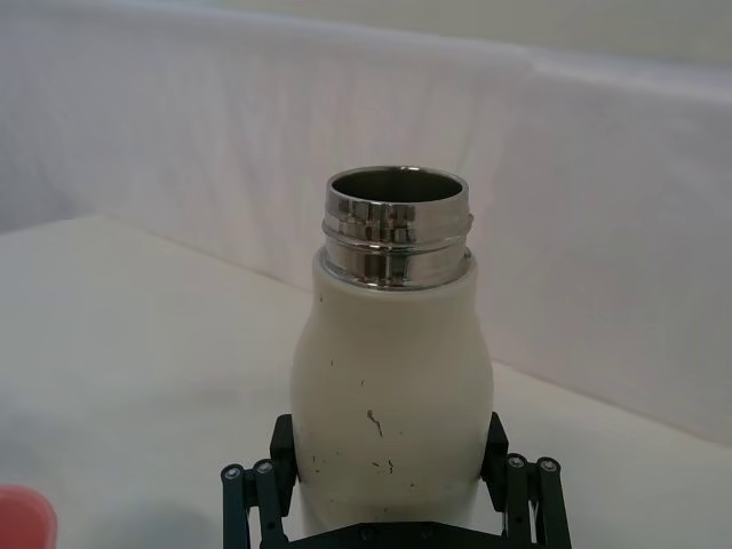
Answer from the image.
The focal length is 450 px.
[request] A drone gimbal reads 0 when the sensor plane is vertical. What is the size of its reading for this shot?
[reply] 25°
